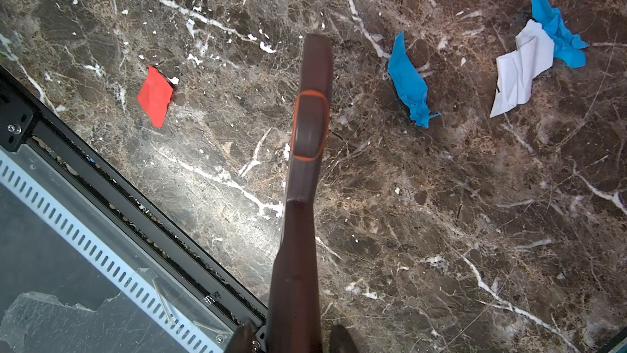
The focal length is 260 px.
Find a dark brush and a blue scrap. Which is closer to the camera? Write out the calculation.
Dark brush: at (311, 131), depth ≈ 12.3 cm
Blue scrap: at (408, 79), depth ≈ 30.3 cm
Comparison: 12.3 < 30.3
Closer to the camera: dark brush
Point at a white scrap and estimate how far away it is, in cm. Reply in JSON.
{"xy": [520, 66], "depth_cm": 28.7}
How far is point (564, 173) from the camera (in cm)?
30.8
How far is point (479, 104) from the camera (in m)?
0.31
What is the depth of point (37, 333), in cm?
40.3
